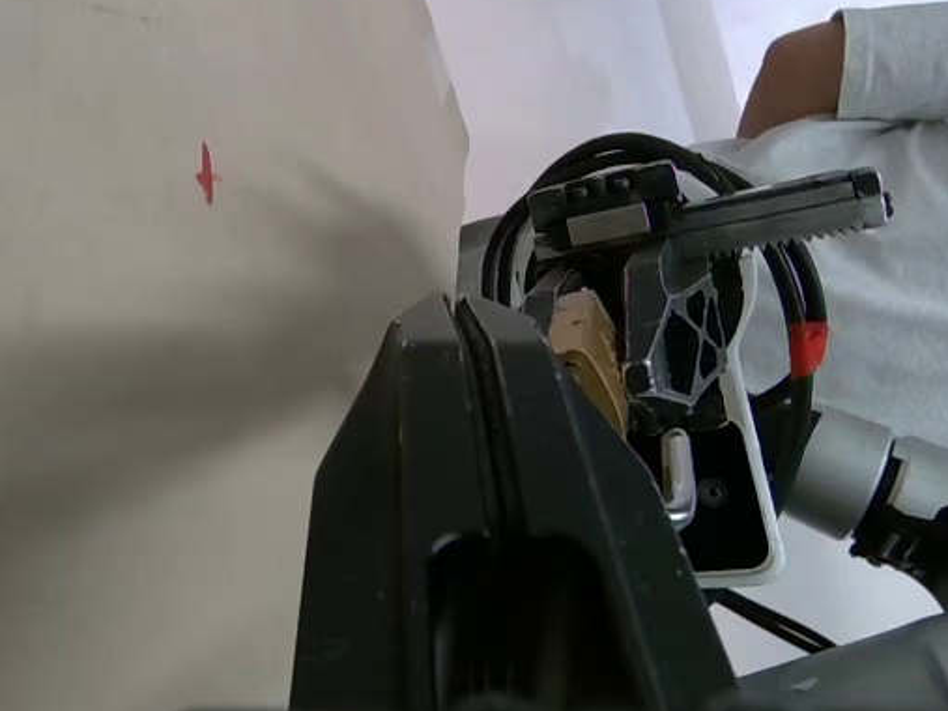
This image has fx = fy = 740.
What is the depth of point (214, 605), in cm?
13.1
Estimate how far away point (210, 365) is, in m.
0.152
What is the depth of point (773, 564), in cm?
18.1
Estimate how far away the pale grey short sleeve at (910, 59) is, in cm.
70.0
